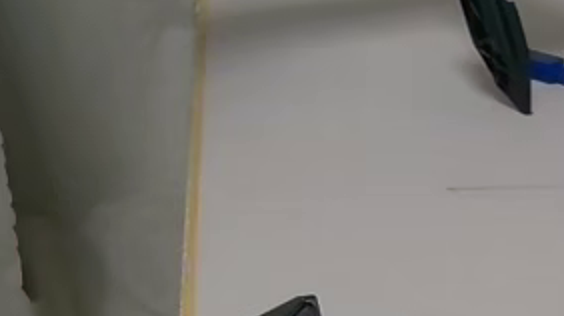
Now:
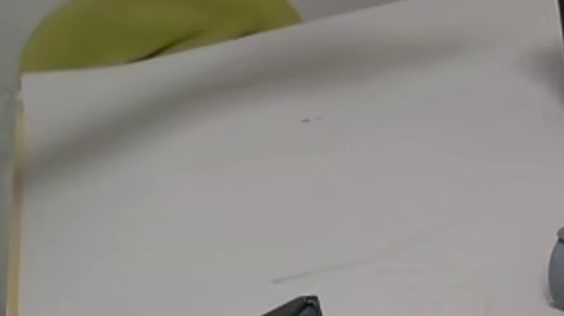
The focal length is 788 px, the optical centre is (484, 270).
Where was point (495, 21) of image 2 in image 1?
out of view
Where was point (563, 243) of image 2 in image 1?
out of view
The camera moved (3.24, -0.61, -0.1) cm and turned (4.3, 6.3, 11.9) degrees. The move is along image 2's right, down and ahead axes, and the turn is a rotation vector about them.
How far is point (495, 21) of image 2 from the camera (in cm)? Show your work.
In image 1: out of view, so can't triangulate
Depth: about 63.8 cm
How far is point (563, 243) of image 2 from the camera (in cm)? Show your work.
In image 1: out of view, so can't triangulate
Depth: about 27.1 cm
